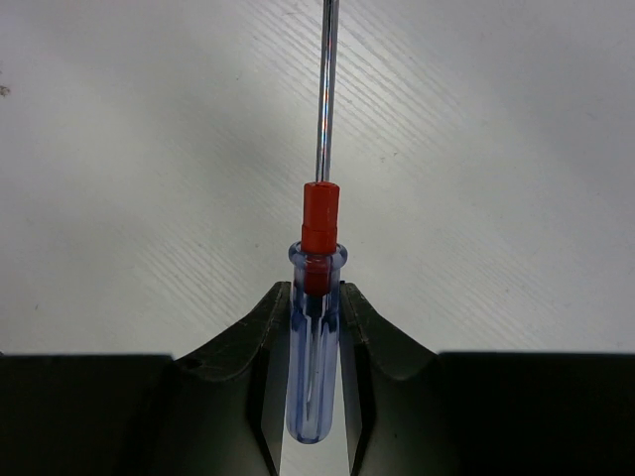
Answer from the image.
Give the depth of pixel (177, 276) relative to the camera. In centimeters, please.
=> 24.5 centimetres
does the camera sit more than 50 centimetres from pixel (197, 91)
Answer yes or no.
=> no
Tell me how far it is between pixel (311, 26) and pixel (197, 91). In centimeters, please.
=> 7.9 centimetres
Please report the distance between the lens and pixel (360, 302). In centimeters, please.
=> 11.7 centimetres
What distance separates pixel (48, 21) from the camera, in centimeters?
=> 24.7 centimetres
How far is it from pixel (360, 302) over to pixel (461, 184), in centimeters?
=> 13.9 centimetres
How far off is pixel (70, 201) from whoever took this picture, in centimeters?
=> 25.1 centimetres
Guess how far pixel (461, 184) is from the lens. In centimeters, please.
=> 22.6 centimetres
